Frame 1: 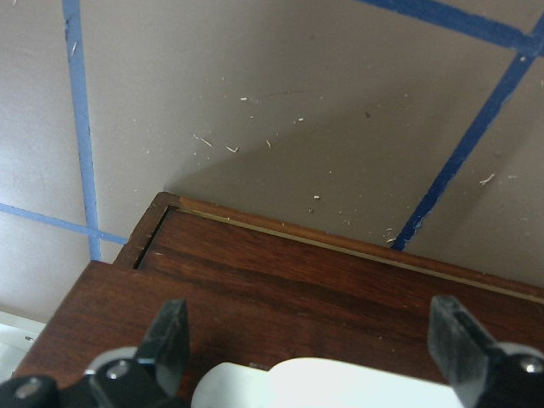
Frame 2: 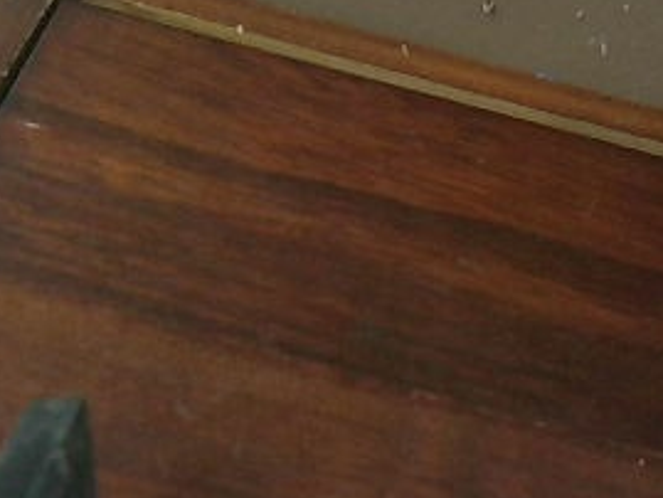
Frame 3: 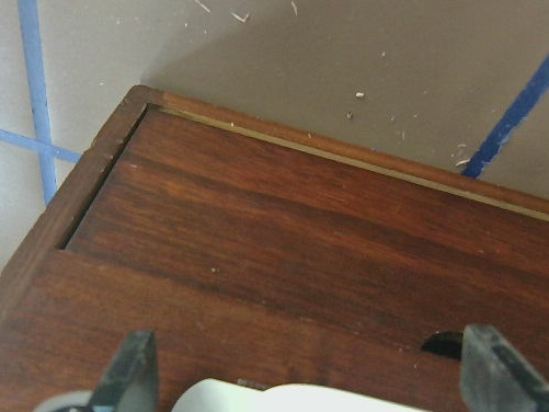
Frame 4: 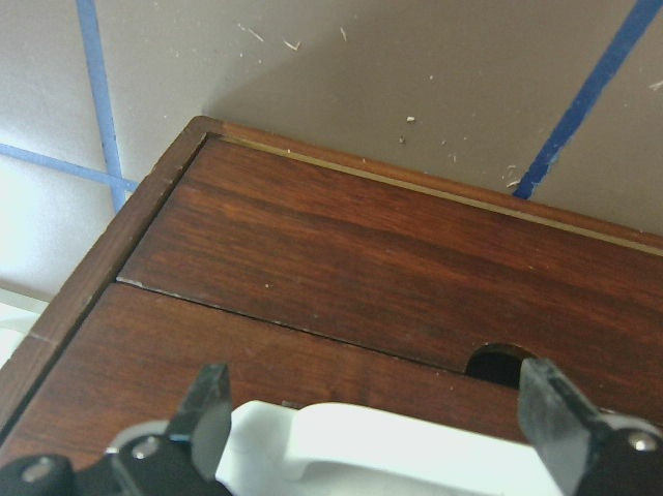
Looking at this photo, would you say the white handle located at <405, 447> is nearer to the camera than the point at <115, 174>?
Yes

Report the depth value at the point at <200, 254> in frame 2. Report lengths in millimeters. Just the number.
231

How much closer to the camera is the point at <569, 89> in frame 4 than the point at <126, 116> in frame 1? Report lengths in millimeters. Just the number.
49

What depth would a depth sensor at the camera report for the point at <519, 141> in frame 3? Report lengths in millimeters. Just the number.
250

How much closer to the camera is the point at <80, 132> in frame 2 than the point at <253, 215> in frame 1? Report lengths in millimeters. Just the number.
52

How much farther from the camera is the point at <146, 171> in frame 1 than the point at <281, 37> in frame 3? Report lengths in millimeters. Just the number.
58

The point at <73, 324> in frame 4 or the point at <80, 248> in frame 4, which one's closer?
point at <73, 324> in frame 4

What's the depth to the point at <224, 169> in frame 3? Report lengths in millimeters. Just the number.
240

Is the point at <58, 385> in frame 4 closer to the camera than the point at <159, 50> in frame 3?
Yes

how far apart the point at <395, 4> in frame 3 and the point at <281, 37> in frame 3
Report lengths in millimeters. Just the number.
52

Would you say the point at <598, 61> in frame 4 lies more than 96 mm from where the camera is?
Yes

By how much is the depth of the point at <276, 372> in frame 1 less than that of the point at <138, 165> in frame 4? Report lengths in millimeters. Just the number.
108

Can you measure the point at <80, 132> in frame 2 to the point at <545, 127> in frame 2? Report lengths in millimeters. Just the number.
108

